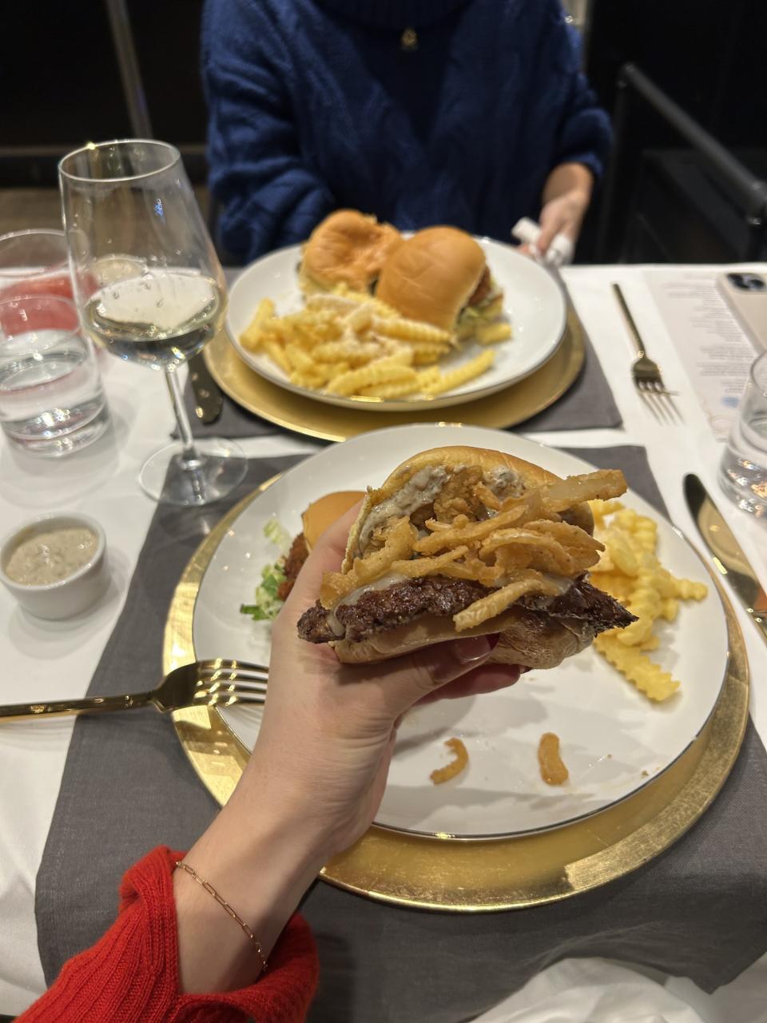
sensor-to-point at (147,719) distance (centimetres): 43
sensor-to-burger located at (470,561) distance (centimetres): 35
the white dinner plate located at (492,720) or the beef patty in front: beef patty
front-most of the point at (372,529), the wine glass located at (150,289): point at (372,529)
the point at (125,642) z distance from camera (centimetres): 47
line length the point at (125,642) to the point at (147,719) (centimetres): 5
